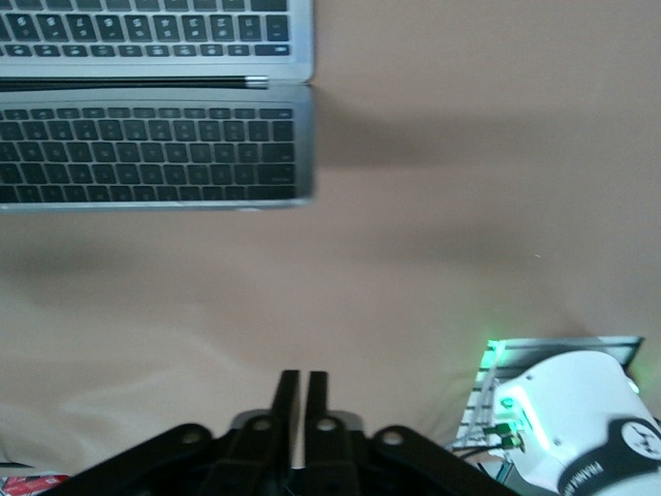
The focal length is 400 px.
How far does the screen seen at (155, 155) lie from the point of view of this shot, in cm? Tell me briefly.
Seen from the camera, the screen seen at (155, 155) lies at a depth of 32.2 cm.
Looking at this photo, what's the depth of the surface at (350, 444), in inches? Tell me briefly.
Relative to the camera, the surface at (350, 444) sits at a depth of 4.2 in.
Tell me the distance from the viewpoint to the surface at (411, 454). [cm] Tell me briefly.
Looking through the camera, the surface at (411, 454) is about 10.2 cm away.
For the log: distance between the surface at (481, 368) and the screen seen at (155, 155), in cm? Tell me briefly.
The distance separating the surface at (481, 368) and the screen seen at (155, 155) is roughly 44.1 cm.
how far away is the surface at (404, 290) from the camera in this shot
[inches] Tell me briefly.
Along the camera's viewing axis, the surface at (404, 290) is 16.7 in out.
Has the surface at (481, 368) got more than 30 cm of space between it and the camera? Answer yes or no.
Yes
